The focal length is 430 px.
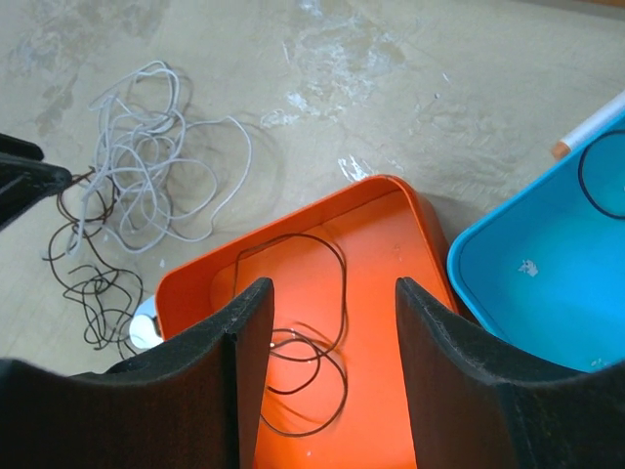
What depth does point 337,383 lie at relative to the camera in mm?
286

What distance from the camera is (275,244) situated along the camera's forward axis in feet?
1.02

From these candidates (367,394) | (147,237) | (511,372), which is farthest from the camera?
(147,237)

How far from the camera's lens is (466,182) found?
260 mm

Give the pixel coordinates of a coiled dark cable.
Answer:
(304, 341)

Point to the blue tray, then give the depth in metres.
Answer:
(551,283), 0.233 metres

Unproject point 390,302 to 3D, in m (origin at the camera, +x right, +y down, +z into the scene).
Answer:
(0.051, 0.044, 0.273)

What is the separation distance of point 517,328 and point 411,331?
16.0 centimetres

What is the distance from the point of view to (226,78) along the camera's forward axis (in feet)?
1.14

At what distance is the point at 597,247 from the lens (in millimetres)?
224

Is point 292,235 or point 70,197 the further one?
point 70,197

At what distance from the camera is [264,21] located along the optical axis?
1.097 feet

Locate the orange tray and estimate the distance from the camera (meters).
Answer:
(385, 210), 0.279 meters

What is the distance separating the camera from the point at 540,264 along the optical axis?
0.24m

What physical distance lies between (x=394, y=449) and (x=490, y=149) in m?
0.20

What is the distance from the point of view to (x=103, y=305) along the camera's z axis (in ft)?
1.28

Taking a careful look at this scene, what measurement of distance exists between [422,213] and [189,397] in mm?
174

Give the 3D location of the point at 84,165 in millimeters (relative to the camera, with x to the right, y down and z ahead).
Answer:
(-215, -65, 413)

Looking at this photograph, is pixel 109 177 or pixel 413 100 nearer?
pixel 413 100

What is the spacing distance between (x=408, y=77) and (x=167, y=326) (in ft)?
0.76
